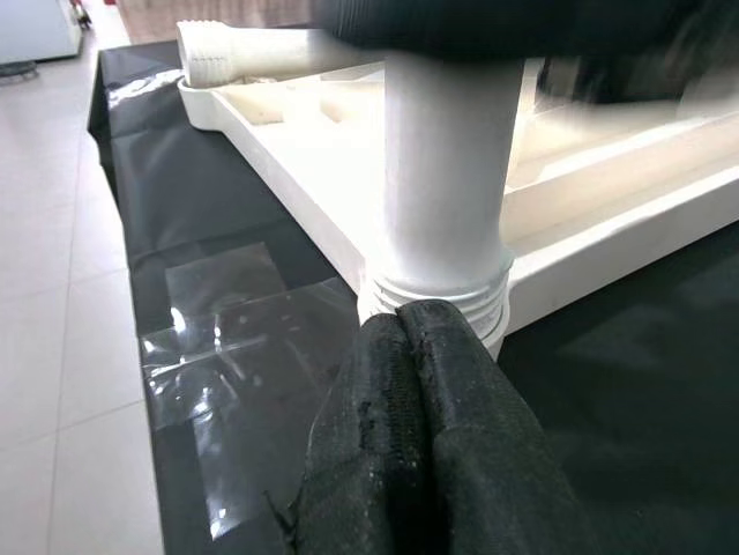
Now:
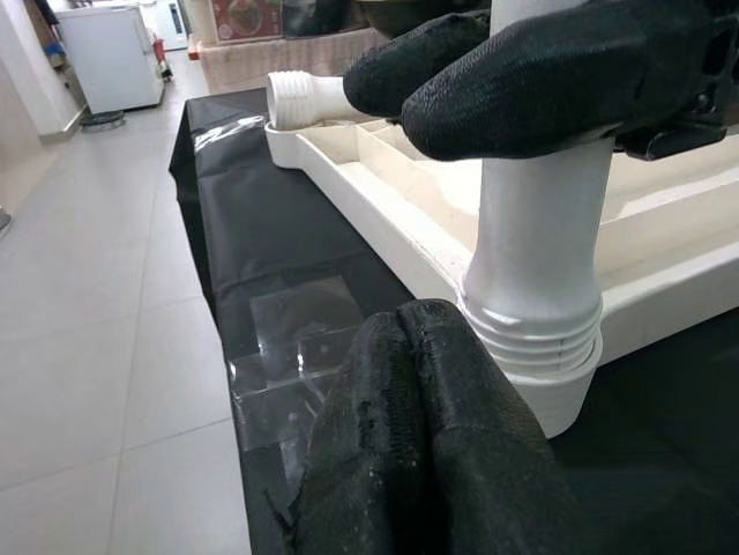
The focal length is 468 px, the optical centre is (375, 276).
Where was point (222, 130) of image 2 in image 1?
[138, 85]
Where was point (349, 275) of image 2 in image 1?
[271, 242]
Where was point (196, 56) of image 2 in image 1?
[113, 1]
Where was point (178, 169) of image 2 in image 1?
[97, 128]
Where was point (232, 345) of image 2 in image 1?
[145, 319]
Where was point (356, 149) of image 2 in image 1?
[279, 110]
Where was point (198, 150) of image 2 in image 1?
[111, 107]
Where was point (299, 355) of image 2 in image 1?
[216, 327]
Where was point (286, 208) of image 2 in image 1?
[207, 172]
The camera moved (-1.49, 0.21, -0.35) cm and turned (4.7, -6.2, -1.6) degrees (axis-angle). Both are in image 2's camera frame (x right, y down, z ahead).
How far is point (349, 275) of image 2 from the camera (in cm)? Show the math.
Match in image 1: (271, 242)
Lens distortion: small
Corrected for the turn = (271, 242) rotated by (-4.7, 6.2, 1.6) degrees = (324, 279)
Disparity in x = 324 − 349 = -25 px
Pixels from centre = 324 − 375 = -51 px
Depth = (focal length × move right − pixels from centre × move ahead) / disparity = (468 × (-1.49) − (-51) × (-0.35)) / (-25) = (-697.32 − 17.85) / (-25) = -715.17 / (-25) = 28.6 cm
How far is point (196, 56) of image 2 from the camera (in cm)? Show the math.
Match in image 1: (113, 1)
Lens distortion: small
Corrected for the turn = (113, 1) rotated by (-4.7, 6.2, 1.6) degrees = (192, 57)
Disparity in x = 192 − 196 = -4 px, too small to triangulate
Depth by eye ≈ 111.9 cm
